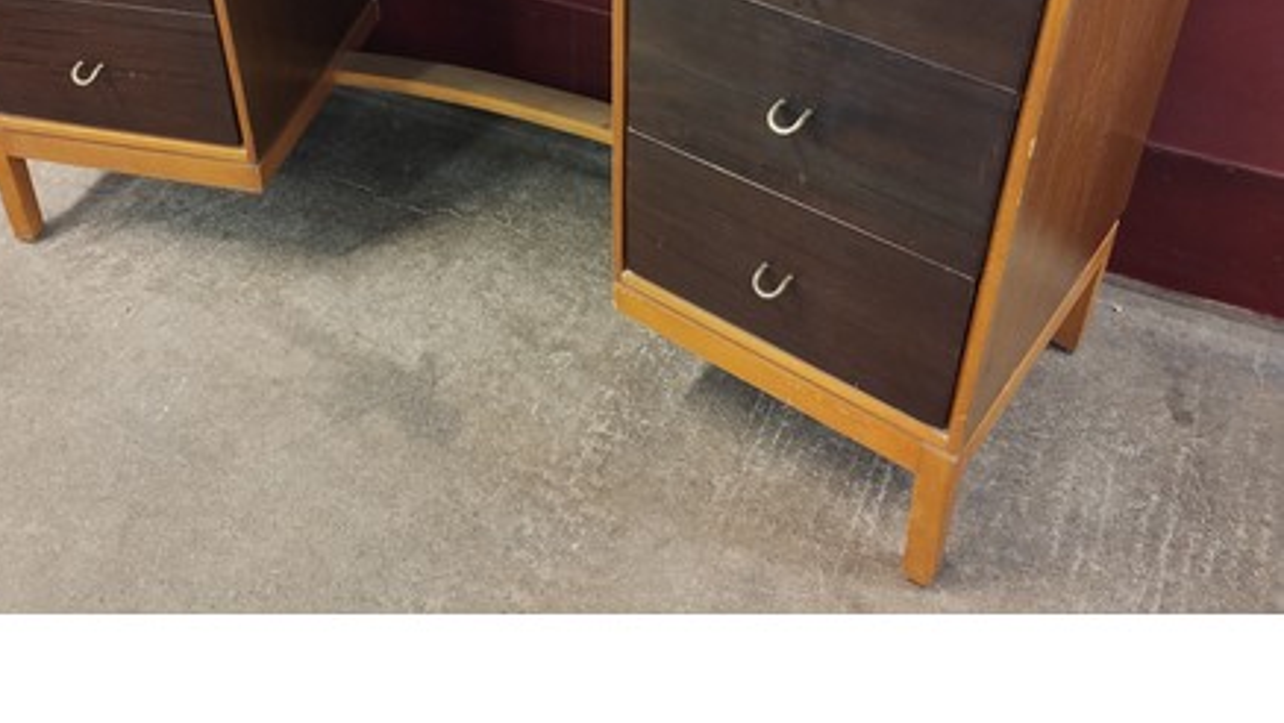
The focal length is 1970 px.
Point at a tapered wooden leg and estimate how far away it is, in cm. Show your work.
Pixel: (929, 515)
Opposite edges: (918, 583), (941, 454)
Apparent span = √((941 - 918)² + (583 - 454)²) = 131 px
Actual span ≈ 12.8 cm
Depth = focal length × actual span / apparent span = 1970 × 12.8 / 131 = 192.5 cm
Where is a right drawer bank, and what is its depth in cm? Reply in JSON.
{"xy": [818, 119], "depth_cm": 180.1}
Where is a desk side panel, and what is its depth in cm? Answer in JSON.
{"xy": [1094, 104], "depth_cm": 181.2}
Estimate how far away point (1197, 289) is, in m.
2.306
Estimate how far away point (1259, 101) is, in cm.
216.4
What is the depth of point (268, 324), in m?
2.323
